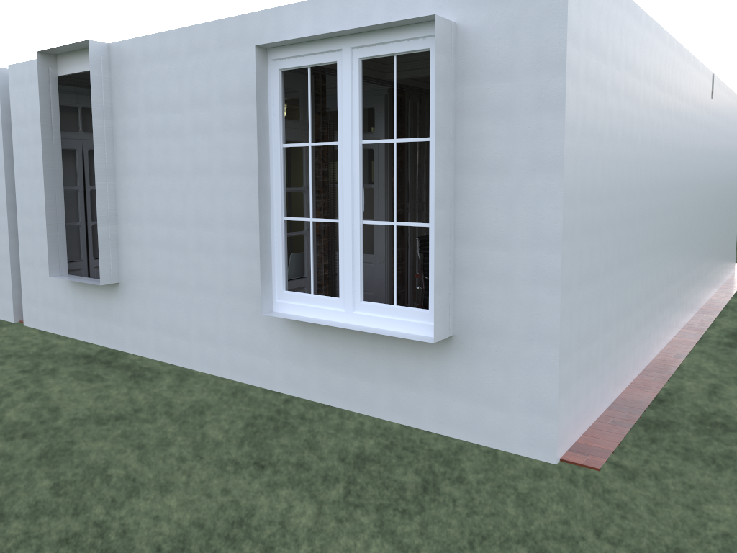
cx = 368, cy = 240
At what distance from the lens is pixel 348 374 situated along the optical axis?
15.5 ft

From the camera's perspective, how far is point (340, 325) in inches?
176

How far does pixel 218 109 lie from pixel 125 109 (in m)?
1.29

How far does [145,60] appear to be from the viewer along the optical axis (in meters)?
5.80

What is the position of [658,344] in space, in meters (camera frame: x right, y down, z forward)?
(2.79, 1.00, 6.14)

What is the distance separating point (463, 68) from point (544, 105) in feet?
1.92

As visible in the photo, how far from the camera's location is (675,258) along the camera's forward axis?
6624mm

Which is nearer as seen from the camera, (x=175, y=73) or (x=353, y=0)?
(x=353, y=0)

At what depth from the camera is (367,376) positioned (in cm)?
462

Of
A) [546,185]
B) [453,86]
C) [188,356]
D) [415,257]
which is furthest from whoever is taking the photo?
[415,257]

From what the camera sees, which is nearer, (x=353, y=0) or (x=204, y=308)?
(x=353, y=0)

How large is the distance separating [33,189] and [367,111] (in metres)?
3.96

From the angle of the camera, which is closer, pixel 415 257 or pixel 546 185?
pixel 546 185

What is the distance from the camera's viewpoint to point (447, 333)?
161 inches

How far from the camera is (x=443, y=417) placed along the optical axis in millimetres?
4274

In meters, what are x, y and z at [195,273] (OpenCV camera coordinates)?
(-1.53, 0.29, 5.64)

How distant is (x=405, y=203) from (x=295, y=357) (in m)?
3.15

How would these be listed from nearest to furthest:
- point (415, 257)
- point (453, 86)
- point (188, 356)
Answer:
point (453, 86), point (188, 356), point (415, 257)

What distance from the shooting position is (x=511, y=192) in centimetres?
386

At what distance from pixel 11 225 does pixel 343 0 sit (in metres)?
5.37

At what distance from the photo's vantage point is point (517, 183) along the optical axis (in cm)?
383

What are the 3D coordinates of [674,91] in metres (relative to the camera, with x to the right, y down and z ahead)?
(2.95, -1.43, 6.13)

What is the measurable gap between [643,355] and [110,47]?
5693mm
